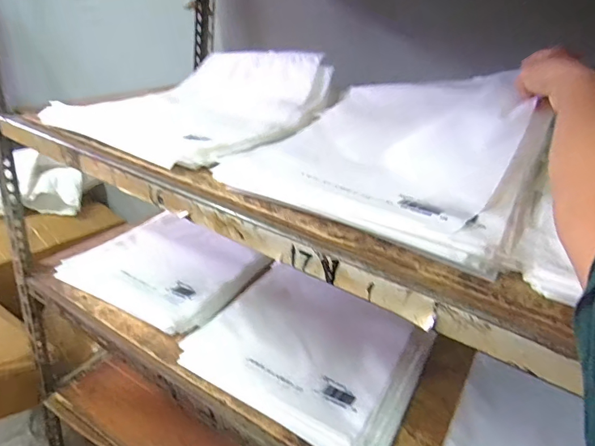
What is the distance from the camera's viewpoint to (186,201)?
1.548ft

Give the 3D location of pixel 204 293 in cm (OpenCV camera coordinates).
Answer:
(-17.7, 13.4, 75.9)

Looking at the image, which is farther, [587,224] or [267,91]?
[267,91]

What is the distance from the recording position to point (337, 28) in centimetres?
96.6

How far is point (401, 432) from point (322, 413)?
11.6 centimetres

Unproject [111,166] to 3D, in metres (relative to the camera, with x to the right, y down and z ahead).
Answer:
(-0.251, -0.077, 0.538)

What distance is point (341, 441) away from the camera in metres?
0.520

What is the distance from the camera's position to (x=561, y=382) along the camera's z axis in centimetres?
29.4

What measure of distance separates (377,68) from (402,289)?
76.4 cm

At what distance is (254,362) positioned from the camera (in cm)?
63.5

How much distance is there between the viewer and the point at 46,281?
77.4 centimetres

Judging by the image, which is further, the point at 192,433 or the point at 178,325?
the point at 192,433

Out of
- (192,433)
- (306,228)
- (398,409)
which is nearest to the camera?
(306,228)

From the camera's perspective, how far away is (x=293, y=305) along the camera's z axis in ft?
2.503

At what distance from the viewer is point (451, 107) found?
1.945 feet

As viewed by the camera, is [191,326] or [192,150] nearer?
[192,150]

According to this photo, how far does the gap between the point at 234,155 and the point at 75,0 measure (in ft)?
4.324

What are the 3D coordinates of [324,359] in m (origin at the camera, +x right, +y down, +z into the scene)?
(0.045, 0.226, 0.658)

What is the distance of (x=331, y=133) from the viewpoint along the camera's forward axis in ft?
2.000

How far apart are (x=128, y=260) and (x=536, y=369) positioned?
749 mm

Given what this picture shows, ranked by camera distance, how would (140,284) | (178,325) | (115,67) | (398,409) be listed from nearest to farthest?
(398,409) → (178,325) → (140,284) → (115,67)

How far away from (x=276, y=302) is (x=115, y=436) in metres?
0.453

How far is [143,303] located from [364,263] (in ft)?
1.697
